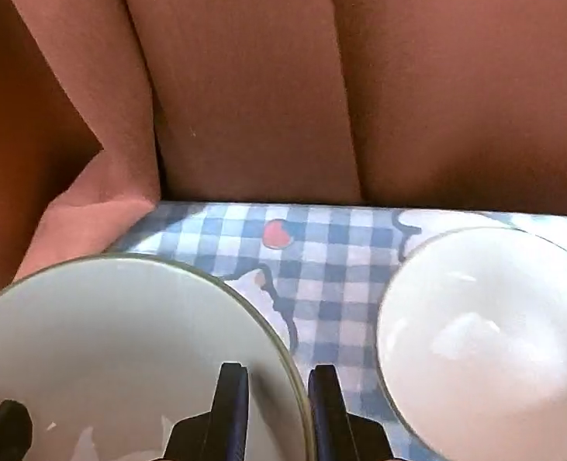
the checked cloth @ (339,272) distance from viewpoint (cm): 29.9
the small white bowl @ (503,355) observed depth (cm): 22.0
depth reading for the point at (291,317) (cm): 28.1
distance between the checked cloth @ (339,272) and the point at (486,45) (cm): 16.2
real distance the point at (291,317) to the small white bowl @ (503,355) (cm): 12.5
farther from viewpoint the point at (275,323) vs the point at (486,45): point at (275,323)
